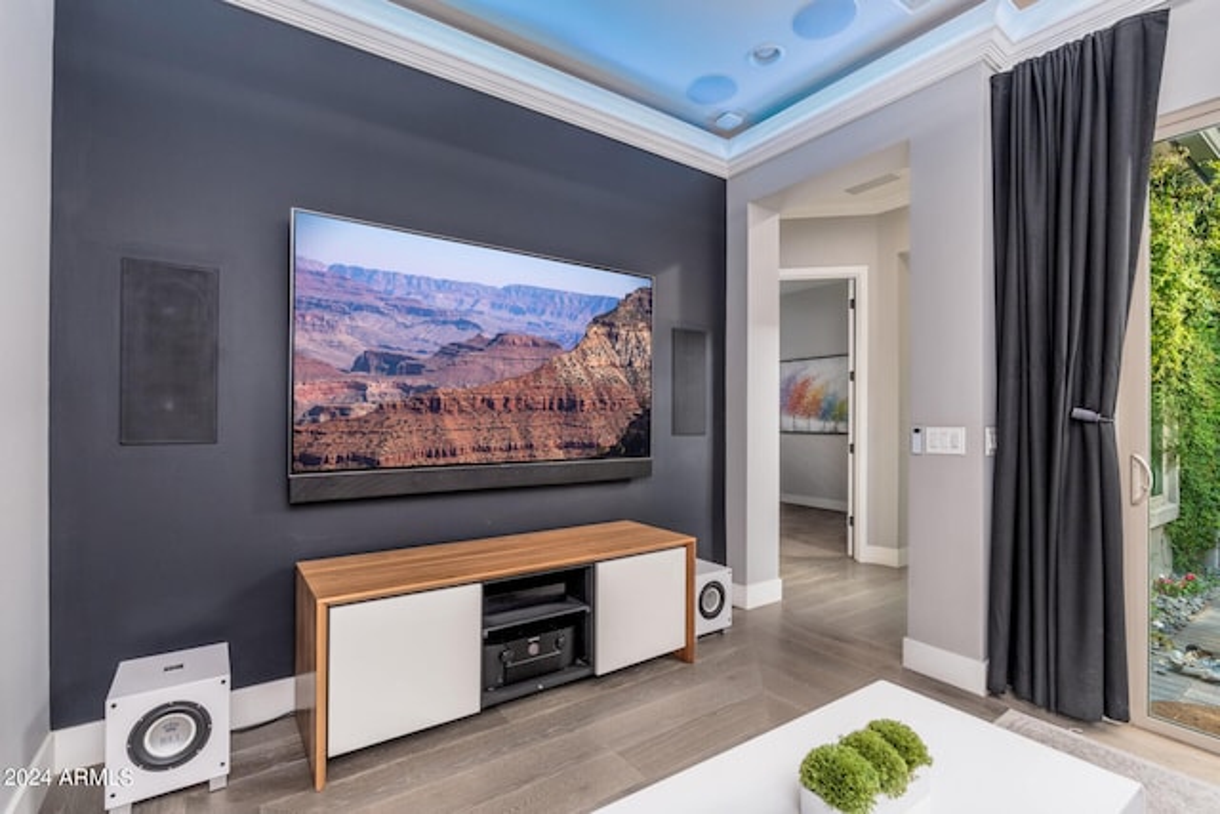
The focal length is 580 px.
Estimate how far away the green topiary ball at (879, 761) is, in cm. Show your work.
Endpoints: (853, 731), (904, 792)
Actual size: about 14.9 cm
Size in pixels = sqrt((904 - 853)^2 + (792 - 731)^2) = 80 px
Depth = focal length * actual size / size in pixels = 580 * 14.9 / 80 = 108.0 cm
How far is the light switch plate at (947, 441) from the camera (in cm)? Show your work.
Endpoints: (922, 440), (966, 440)
Actual size: about 19.6 cm
Size in pixels = 966 - 922 = 44 px
Depth = focal length * actual size / size in pixels = 580 * 19.6 / 44 = 258.4 cm
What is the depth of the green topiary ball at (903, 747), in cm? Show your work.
Endpoints: (880, 718), (928, 767)
Actual size: about 13.5 cm
Size in pixels = sqrt((928 - 880)^2 + (767 - 718)^2) = 69 px
Depth = focal length * actual size / size in pixels = 580 * 13.5 / 69 = 113.5 cm
